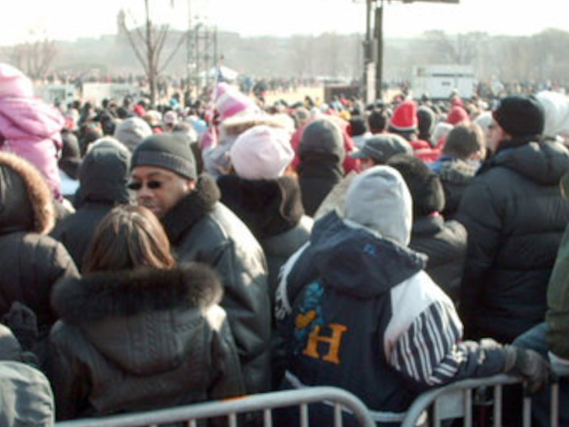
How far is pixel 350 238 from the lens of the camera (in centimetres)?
359

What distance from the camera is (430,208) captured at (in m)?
4.48

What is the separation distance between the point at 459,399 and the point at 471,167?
8.20ft

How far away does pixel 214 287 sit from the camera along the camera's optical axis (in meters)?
3.38

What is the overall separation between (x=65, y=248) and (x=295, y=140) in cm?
423

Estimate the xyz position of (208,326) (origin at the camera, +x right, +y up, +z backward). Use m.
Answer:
(-0.28, -0.42, -3.39)

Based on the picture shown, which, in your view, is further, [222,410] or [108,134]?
[108,134]

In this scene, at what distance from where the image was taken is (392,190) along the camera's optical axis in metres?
3.64

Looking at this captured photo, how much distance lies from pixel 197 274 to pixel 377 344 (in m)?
0.79

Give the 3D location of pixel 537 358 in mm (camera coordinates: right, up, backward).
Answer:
(1046, -602, -3826)

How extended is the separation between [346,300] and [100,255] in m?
0.97

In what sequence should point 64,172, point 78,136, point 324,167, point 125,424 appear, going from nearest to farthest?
point 125,424 → point 324,167 → point 64,172 → point 78,136

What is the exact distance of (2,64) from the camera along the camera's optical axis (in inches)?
274

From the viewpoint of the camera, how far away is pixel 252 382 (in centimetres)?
396

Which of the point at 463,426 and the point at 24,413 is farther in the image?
the point at 463,426

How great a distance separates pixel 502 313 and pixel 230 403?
1870 millimetres

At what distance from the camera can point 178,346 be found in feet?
10.8

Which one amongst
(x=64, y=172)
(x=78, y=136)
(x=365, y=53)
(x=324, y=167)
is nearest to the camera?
(x=324, y=167)

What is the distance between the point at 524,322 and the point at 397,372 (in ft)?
4.06

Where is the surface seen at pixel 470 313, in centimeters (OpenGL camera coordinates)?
(96, -52, -480)

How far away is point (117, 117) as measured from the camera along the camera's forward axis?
1633 cm

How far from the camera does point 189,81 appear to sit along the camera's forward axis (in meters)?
41.5

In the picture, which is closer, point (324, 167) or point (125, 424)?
point (125, 424)
